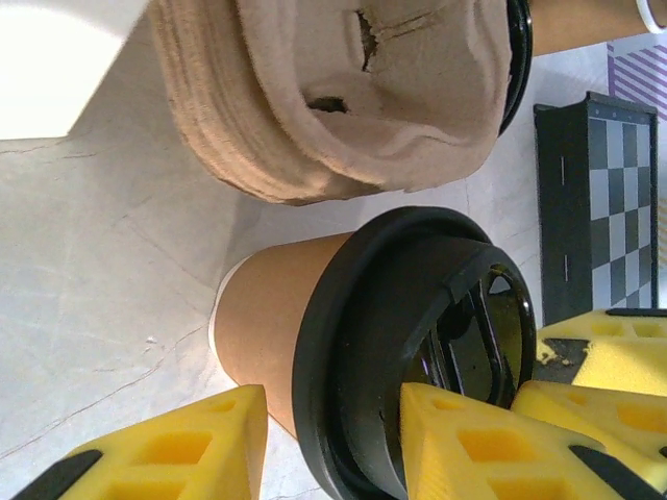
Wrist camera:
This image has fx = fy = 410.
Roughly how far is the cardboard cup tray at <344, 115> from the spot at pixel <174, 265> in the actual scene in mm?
88 millimeters
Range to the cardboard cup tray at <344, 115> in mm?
128 millimeters
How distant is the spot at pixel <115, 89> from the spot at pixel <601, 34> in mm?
286 millimeters
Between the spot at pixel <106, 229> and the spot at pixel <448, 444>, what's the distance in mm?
133 millimeters
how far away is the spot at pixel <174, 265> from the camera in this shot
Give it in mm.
161 millimeters
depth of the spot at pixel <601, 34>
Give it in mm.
258 millimeters
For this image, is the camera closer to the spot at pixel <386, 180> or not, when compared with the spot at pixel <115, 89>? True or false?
true
